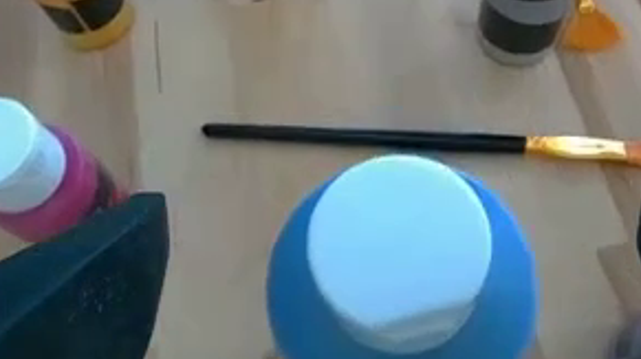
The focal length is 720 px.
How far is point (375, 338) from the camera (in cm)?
10.2
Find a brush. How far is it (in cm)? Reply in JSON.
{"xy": [562, 146], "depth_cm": 27.6}
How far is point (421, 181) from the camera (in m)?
0.107
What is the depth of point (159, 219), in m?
0.103
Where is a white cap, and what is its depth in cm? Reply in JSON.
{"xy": [399, 227], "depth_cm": 10.4}
